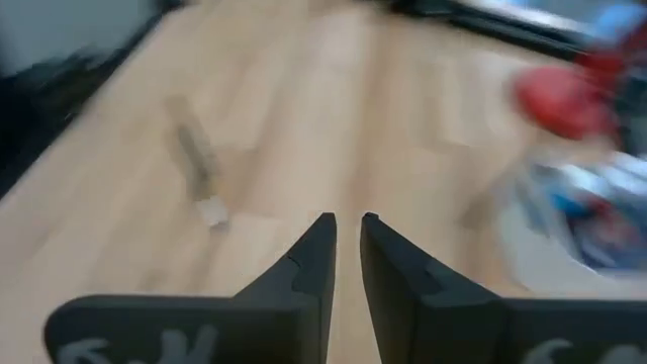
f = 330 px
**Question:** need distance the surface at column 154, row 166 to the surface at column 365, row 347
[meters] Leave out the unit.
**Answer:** 0.271

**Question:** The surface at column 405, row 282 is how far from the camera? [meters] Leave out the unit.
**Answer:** 0.066

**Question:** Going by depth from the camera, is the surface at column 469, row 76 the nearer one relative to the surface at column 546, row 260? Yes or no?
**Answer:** no

